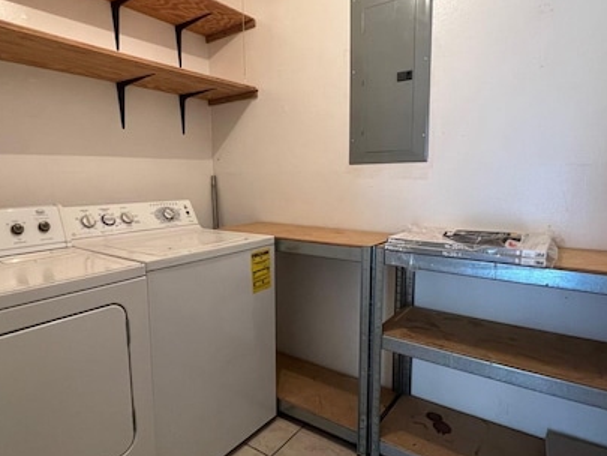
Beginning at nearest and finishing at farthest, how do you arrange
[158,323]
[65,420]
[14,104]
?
[65,420], [158,323], [14,104]

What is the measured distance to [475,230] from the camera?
61.7 inches

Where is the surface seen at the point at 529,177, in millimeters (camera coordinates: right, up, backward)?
(870, 197, -1515)

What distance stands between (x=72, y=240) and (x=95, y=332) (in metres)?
0.58

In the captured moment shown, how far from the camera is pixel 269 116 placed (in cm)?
214

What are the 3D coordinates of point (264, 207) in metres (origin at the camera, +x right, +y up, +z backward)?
(-0.25, 0.12, -2.25)

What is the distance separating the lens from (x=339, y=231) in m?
1.89

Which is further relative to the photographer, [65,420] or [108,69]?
[108,69]

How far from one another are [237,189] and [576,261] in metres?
1.74

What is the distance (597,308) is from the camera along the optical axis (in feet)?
4.87

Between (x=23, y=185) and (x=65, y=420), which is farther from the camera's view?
(x=23, y=185)

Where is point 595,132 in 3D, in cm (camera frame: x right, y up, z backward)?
(103, 34, -139)

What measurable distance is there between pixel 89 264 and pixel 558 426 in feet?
6.19

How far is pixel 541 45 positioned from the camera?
4.74 ft

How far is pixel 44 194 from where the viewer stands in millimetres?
1611

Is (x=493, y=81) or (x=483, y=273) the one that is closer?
(x=483, y=273)

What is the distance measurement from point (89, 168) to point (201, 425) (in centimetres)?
130

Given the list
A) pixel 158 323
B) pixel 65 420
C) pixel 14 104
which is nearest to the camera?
pixel 65 420

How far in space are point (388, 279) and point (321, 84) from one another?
1.06 metres

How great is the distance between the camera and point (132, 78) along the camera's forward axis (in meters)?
1.78

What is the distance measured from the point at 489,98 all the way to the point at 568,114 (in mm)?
276

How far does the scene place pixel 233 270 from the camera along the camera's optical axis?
58.1 inches

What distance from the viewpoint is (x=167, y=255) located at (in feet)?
4.09
